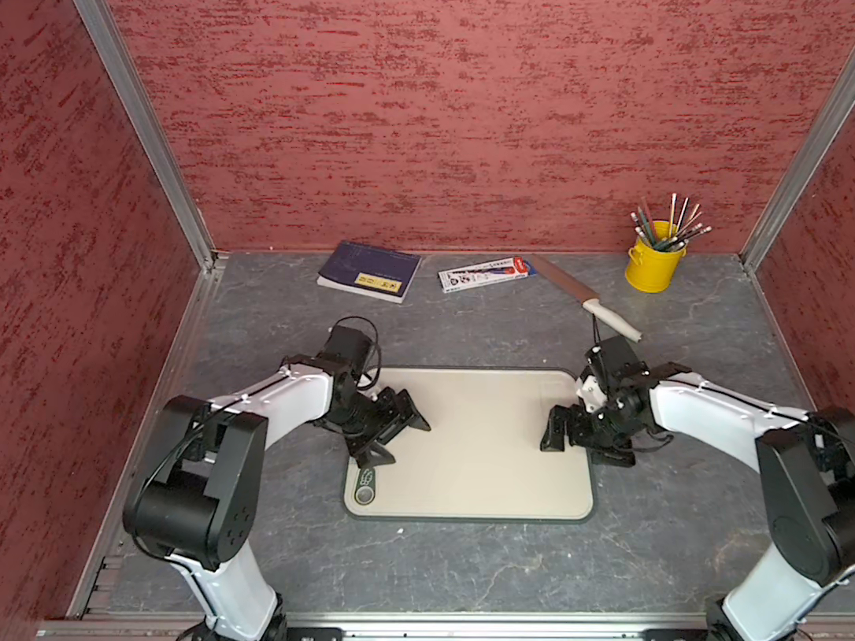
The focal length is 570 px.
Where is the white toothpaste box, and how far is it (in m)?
(457, 279), 1.173 m
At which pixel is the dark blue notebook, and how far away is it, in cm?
(383, 275), 118.2 cm
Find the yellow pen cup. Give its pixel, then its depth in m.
(649, 268), 1.133 m
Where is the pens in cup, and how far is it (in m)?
(680, 231), 1.112 m
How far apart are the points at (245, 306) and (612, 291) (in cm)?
74.9
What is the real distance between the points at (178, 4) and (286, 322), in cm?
55.6
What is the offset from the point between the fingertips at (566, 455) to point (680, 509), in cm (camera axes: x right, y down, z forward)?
17.2, 7.6, -3.2
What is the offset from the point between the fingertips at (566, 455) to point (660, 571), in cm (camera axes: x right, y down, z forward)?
11.9, 14.5, -9.2
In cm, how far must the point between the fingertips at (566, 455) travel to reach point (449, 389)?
23.7
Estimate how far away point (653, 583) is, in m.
0.82
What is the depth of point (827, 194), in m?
1.03
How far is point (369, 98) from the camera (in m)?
0.98
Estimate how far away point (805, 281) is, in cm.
109.6
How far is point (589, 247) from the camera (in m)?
1.26
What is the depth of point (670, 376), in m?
0.69
